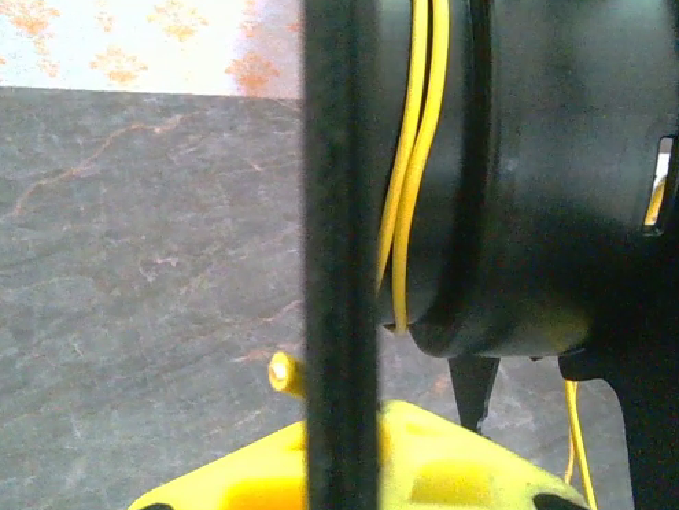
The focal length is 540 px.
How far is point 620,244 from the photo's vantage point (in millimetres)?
98

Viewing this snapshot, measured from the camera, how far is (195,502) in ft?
0.210

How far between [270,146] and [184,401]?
28.5 cm

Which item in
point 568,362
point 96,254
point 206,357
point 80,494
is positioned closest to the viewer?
point 568,362

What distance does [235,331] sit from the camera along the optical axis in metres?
0.493

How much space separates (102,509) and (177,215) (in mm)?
263

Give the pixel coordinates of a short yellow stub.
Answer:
(284, 374)

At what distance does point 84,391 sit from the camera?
17.89 inches

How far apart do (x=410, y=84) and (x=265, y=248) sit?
454 mm

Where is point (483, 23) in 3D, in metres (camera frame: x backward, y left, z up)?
(-0.089, -0.024, 0.039)

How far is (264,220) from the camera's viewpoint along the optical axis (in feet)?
1.810

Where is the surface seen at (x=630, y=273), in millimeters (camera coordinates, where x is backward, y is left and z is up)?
(-100, -55, -4)

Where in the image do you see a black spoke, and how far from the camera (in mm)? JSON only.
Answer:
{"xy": [340, 235], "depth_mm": 40}

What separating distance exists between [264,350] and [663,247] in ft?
1.374

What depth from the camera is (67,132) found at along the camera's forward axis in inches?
22.71

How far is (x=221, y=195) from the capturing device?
1.840 ft

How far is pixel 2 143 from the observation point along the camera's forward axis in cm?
56.2

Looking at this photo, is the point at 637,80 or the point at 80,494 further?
the point at 80,494

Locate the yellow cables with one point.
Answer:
(420, 111)
